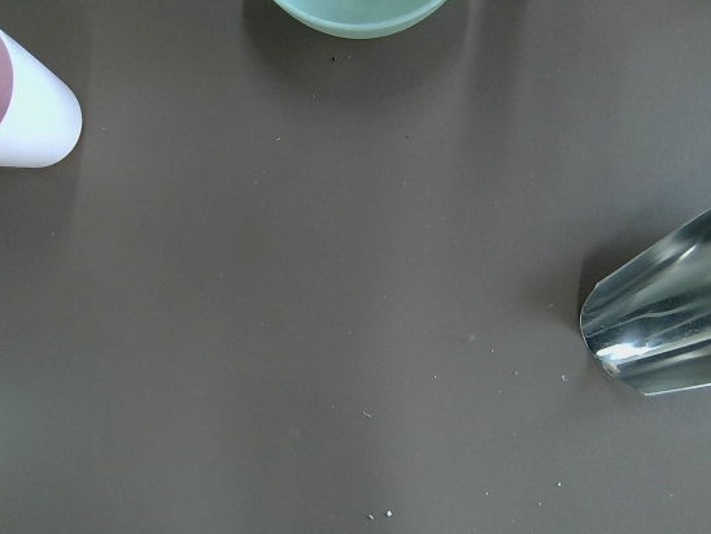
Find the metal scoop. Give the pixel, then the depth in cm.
x=696, y=298, 33.1 centimeters
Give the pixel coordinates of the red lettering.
not in the image
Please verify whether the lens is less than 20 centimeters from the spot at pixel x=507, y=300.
no
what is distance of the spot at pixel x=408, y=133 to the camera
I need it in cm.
36.1
